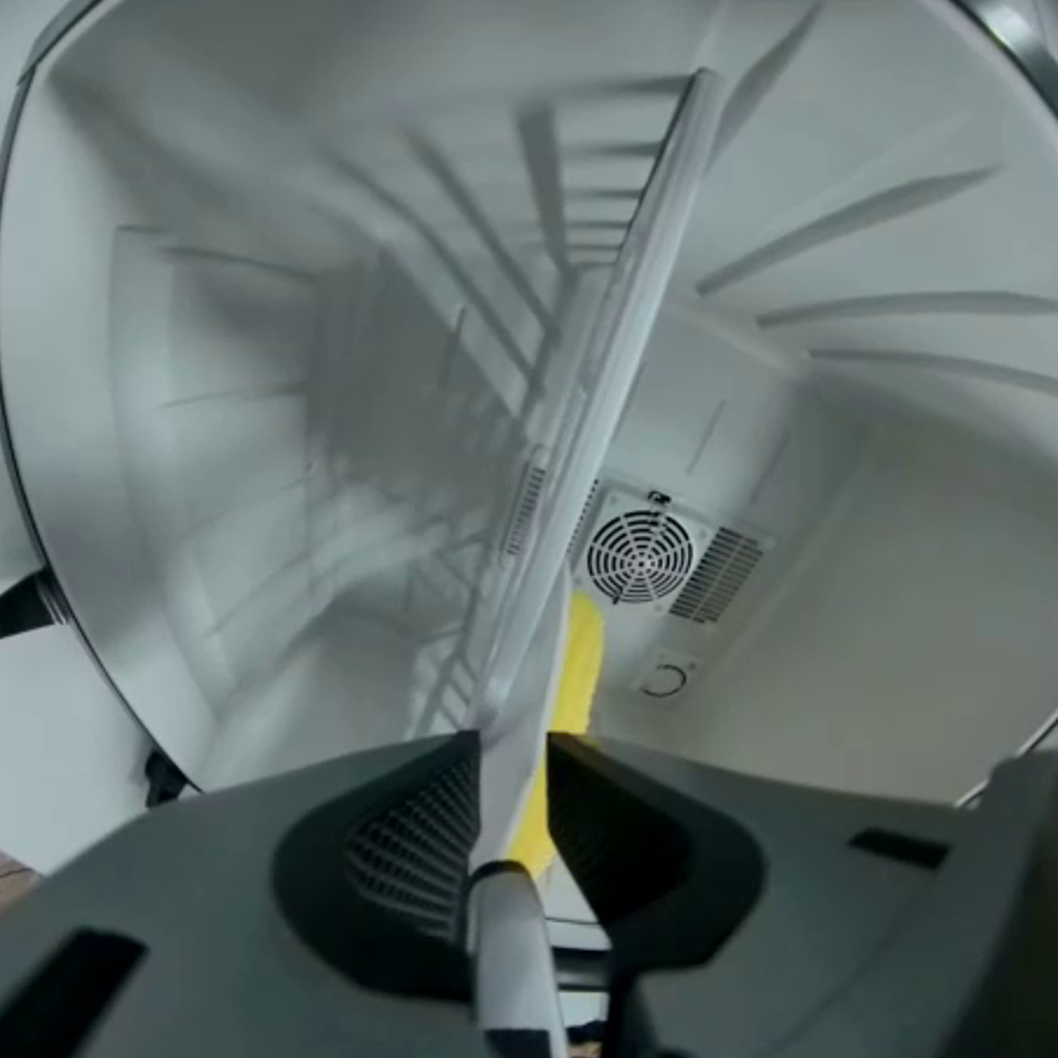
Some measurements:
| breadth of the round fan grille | 8.3 cm. |
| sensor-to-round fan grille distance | 26.3 cm. |
